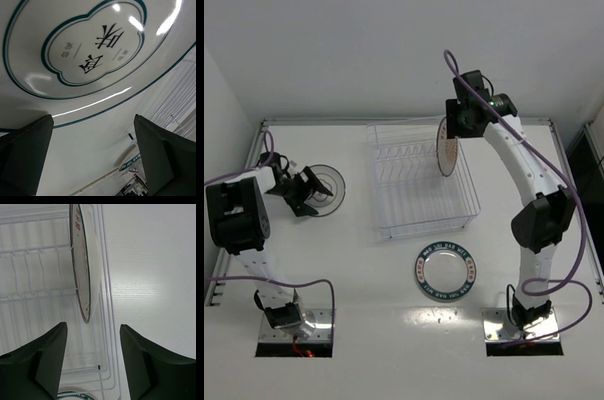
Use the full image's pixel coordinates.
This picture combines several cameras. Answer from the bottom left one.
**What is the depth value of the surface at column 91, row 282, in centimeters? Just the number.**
19.0

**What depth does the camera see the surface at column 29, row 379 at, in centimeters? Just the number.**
6.5

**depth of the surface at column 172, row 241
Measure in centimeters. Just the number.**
37.9

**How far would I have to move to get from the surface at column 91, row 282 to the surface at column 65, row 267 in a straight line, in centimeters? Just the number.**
20.1

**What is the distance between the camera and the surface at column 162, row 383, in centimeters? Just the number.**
6.0

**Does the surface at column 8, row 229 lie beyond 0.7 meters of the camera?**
no

